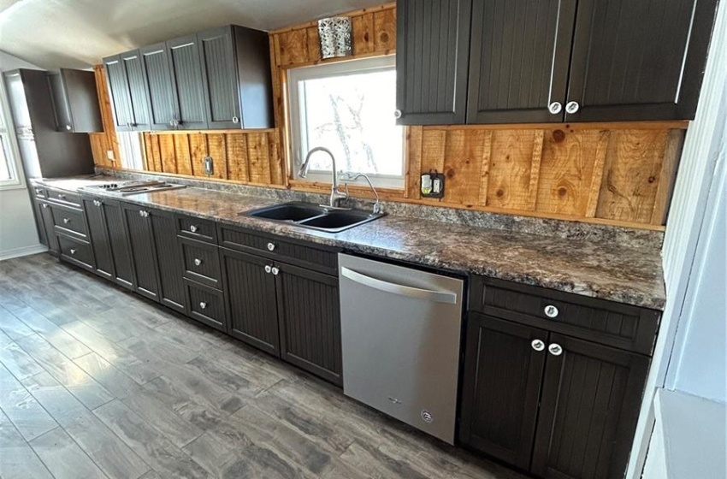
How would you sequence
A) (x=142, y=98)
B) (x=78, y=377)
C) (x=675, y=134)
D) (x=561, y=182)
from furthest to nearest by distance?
(x=142, y=98), (x=78, y=377), (x=561, y=182), (x=675, y=134)

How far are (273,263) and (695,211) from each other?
1818 mm

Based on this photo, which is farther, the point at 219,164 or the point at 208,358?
the point at 219,164

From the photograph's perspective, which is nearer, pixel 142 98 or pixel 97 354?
pixel 97 354

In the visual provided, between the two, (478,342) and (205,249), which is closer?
(478,342)

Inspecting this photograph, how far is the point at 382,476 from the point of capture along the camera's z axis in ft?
5.31

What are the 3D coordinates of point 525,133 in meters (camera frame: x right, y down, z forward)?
(0.79, -0.51, 1.88)

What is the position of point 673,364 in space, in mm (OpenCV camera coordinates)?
(796, 322, 989)

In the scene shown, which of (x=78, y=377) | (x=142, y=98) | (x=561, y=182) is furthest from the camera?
(x=142, y=98)

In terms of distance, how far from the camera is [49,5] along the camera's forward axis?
118 inches

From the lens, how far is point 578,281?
1313mm

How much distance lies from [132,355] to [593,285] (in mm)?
2628

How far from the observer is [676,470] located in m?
0.74

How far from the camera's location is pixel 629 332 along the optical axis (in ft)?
4.09

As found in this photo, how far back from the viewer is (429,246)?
1.73 meters

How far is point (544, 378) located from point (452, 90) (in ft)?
4.06

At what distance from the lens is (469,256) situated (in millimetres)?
1588

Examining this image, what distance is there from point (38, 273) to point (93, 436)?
300cm

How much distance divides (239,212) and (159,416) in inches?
48.4

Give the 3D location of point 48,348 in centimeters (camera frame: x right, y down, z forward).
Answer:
(-211, 73, 258)

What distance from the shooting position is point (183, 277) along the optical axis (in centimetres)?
280

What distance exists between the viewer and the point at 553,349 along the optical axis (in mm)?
1389

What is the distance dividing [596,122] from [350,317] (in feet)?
4.36
